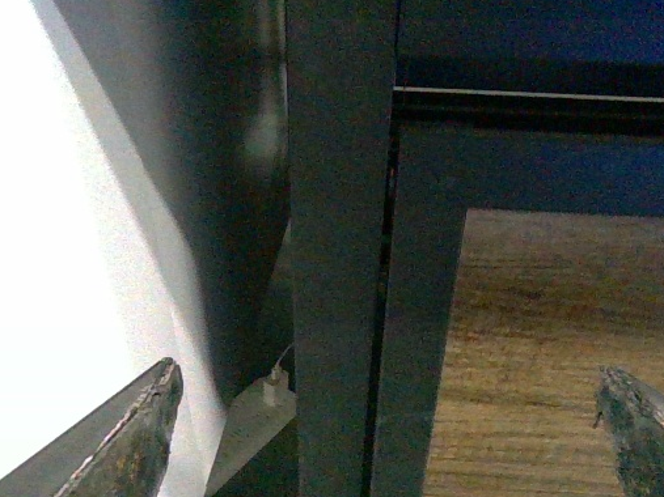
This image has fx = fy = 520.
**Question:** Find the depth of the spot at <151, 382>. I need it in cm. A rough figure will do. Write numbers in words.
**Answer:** nine centimetres

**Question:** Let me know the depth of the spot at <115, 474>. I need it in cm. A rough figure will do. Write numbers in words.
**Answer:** seven centimetres

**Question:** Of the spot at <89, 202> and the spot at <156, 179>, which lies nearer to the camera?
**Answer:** the spot at <89, 202>

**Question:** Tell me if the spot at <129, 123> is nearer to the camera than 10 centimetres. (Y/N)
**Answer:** N

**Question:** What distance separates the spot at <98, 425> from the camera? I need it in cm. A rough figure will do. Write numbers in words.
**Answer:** eight centimetres

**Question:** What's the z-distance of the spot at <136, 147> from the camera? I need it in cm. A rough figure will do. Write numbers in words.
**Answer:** twenty-six centimetres

